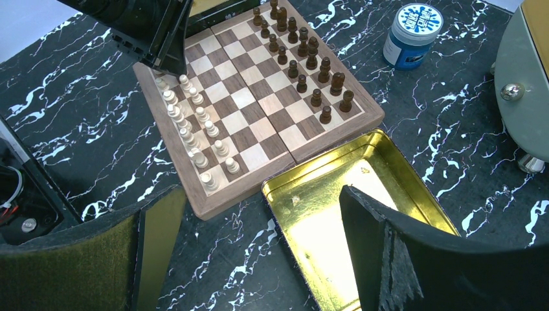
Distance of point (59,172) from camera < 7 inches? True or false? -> False.
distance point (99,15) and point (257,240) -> I get 11.9 inches.
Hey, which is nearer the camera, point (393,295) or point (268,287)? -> Pretty sure it's point (393,295).
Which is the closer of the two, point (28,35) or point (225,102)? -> Pretty sure it's point (225,102).
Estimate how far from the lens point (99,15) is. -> I'd say 11.0 inches.
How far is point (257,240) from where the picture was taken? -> Maybe 14.0 inches.
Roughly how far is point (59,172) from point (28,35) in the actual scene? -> It's about 12.8 inches.
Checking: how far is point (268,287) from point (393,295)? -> Roughly 10.9 inches.
